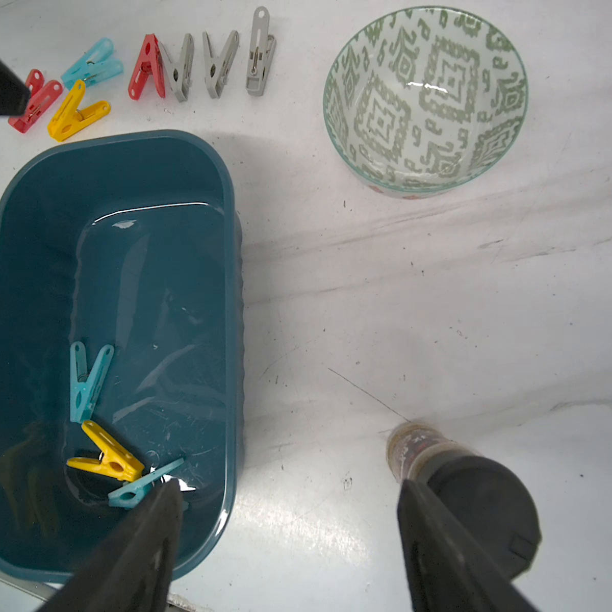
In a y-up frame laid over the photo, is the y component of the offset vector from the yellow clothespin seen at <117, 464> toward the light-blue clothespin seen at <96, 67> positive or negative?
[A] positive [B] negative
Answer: [A] positive
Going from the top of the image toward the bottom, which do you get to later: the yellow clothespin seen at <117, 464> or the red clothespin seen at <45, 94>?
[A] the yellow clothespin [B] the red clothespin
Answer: [A] the yellow clothespin
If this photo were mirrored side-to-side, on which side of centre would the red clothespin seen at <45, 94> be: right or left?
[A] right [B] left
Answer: [A] right
